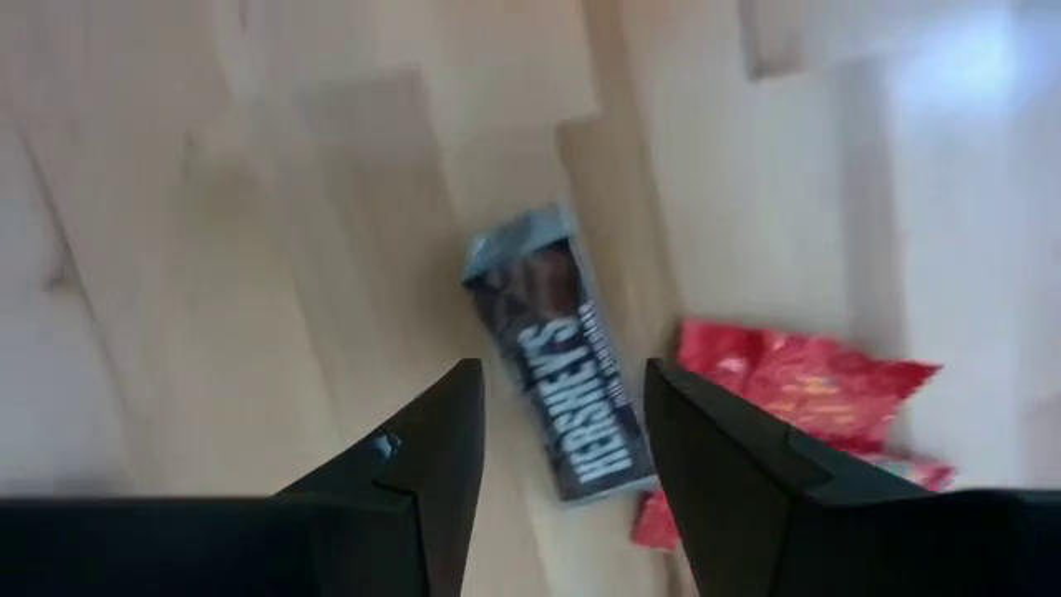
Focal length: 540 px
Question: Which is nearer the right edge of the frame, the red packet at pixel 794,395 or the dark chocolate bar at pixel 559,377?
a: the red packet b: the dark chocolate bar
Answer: a

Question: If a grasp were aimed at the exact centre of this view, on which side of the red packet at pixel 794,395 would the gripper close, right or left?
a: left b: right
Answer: a

